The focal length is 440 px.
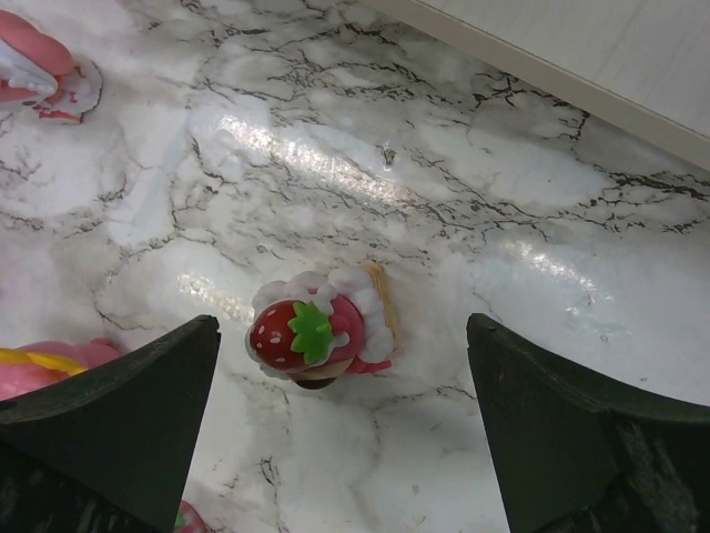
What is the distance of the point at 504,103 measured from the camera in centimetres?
17.5

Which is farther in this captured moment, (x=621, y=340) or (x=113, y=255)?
(x=113, y=255)

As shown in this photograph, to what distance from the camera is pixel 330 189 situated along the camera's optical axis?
0.627 feet

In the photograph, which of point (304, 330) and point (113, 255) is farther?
point (113, 255)

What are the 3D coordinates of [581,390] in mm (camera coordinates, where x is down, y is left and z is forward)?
(23, -42, 82)

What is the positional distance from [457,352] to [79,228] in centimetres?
19.5

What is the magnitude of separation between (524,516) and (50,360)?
6.69 inches

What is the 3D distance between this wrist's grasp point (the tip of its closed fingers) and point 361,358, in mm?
18

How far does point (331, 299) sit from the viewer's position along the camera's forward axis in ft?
0.48

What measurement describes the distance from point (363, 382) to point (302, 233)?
71mm

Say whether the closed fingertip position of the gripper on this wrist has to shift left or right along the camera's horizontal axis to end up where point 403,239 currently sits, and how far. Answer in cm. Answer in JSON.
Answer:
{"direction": "right", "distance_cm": 2.5}

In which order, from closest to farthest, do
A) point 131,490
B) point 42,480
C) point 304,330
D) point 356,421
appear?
point 42,480 → point 131,490 → point 304,330 → point 356,421

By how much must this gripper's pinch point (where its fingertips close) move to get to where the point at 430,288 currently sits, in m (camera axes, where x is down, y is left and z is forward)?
(-0.012, -0.037, 0.034)

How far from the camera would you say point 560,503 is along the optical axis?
0.08 m

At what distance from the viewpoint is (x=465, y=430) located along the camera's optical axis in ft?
0.60

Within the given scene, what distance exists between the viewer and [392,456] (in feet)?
0.62

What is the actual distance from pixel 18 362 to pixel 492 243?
189 mm

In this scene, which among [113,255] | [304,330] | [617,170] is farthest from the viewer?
[113,255]

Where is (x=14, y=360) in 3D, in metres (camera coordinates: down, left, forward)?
(0.035, 0.130, 0.163)

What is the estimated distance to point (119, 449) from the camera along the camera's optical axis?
88 mm

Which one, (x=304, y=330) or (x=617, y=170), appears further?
(x=617, y=170)

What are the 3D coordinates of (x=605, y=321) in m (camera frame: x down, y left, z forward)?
(0.021, -0.097, 0.170)

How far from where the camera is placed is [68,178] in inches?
8.64

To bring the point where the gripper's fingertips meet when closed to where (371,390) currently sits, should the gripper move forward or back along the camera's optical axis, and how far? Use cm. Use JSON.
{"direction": "forward", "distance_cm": 4.0}

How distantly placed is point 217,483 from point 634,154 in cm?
23.0

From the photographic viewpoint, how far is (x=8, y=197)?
227 millimetres

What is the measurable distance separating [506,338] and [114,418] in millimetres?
94
